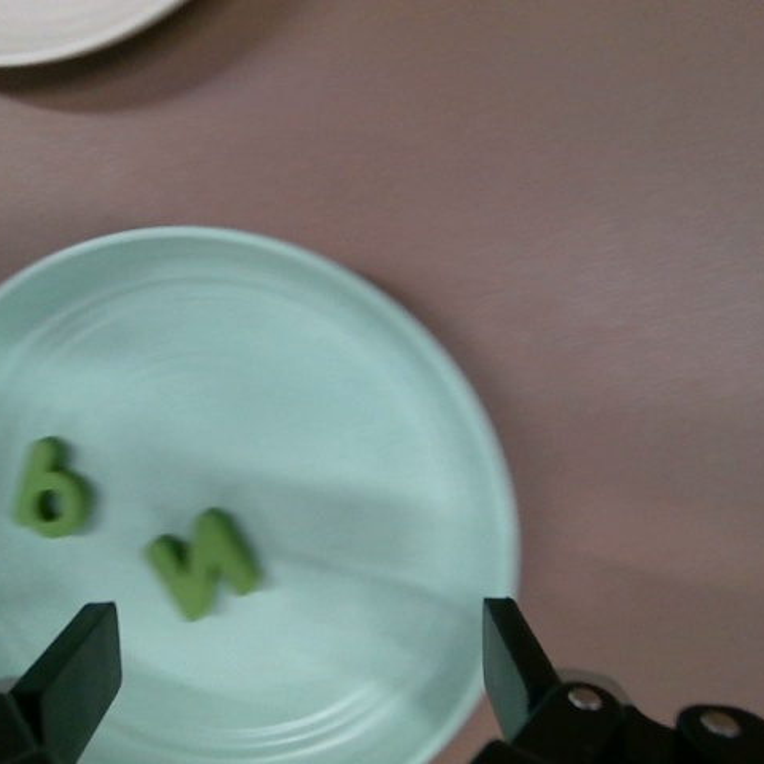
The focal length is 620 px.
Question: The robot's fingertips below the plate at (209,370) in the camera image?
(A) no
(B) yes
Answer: B

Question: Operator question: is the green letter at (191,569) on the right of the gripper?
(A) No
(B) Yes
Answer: A

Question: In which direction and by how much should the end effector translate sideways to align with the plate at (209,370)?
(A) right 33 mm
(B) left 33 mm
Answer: B

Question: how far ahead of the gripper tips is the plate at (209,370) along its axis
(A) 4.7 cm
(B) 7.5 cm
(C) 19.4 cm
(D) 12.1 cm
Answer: A

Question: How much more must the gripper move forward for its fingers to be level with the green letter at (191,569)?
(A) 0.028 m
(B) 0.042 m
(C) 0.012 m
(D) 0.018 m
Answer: B

